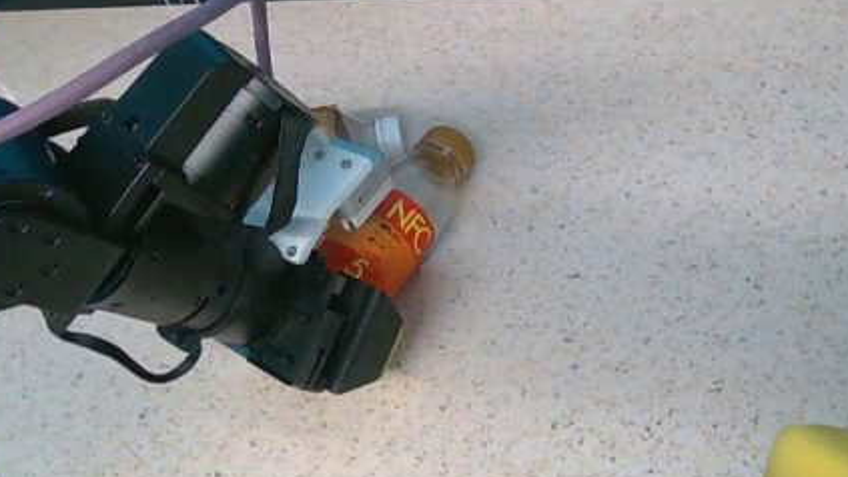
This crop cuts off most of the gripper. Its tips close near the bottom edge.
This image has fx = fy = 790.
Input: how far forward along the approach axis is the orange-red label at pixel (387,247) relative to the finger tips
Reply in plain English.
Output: The orange-red label at pixel (387,247) lies ahead of the gripper tips, along the gripper axis, by 33.9 cm.
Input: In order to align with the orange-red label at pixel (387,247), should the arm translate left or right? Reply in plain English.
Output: Measured against the claw, the orange-red label at pixel (387,247) lies right.
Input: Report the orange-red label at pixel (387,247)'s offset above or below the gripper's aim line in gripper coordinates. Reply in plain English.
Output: The gripper's vertical error to the orange-red label at pixel (387,247), expressed in its own frame, is 17.7 cm down.
